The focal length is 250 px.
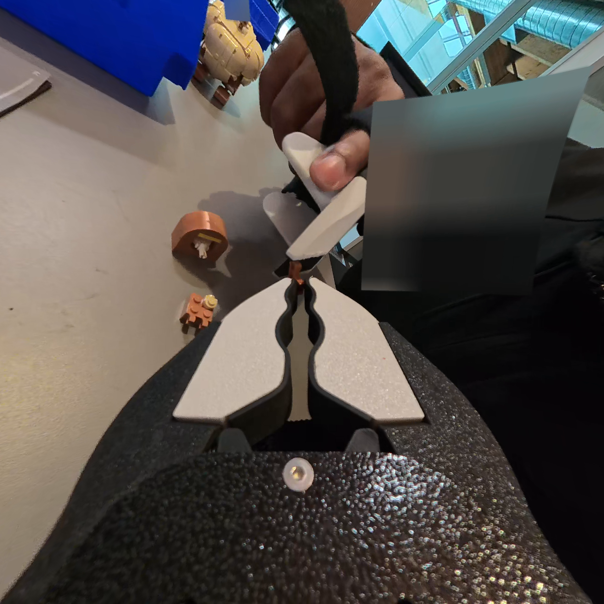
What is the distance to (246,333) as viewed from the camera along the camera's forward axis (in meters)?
0.089

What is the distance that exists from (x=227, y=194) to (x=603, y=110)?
246.4cm

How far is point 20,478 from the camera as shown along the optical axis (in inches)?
3.46

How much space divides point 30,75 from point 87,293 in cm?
15.0

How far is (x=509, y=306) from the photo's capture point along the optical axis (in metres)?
0.224

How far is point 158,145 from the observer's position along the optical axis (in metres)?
0.217

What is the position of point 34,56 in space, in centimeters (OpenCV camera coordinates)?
(-18.1, -16.6, 17.2)

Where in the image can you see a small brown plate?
[295, 273]

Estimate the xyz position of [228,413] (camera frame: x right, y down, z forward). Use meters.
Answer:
(-0.018, 0.028, 0.064)

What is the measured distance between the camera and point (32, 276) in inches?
4.57

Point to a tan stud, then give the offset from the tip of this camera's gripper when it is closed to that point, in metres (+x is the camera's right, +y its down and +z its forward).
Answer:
(211, 302), offset (-0.057, 0.011, 0.019)

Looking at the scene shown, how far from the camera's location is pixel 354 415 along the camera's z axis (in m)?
0.064

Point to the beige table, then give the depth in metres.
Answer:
(81, 183), 0.153 metres

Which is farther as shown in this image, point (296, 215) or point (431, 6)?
point (431, 6)

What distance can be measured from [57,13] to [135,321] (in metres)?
0.230

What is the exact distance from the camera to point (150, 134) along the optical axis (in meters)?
0.217

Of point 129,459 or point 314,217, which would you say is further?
point 314,217

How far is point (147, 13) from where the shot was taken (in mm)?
186

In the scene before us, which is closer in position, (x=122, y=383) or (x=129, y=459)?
(x=129, y=459)

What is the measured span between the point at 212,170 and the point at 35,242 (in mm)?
174

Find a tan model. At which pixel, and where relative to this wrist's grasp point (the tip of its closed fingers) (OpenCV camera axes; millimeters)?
(232, 55), offset (-80, -273, 149)
